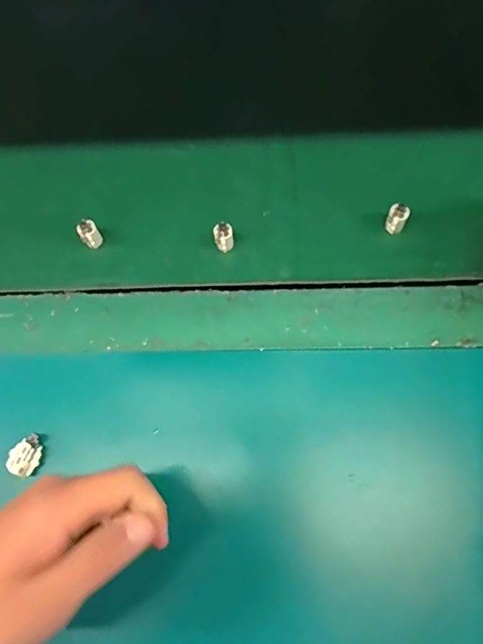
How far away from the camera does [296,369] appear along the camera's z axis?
1.236ft

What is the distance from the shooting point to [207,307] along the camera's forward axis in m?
0.393

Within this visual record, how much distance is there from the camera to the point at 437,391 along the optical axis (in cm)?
36.9

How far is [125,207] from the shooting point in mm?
419

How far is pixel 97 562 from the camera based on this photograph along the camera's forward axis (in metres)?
0.243

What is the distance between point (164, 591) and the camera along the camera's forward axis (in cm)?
34.8

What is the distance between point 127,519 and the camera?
25.2 centimetres

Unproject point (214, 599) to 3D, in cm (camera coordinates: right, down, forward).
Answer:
(-1.9, 19.1, 35.0)

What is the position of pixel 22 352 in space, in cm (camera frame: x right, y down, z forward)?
(-16.7, 2.3, 39.0)

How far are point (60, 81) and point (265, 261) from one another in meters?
0.422

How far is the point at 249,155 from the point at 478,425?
0.897 feet

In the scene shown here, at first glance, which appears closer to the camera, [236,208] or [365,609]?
[365,609]

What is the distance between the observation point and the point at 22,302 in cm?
40.6

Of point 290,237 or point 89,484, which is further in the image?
point 290,237

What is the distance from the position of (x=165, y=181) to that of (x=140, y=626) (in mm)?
326

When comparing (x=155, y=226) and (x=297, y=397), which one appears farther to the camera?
(x=155, y=226)

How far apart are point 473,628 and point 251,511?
15.6cm

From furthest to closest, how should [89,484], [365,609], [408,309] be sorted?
[408,309]
[365,609]
[89,484]

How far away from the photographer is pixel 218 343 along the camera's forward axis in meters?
0.384

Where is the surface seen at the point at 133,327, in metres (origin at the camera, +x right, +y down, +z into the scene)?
(-0.083, 0.004, 0.390)

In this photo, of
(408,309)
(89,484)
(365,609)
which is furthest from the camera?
(408,309)

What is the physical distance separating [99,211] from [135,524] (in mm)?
264

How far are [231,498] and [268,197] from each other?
23.9 cm
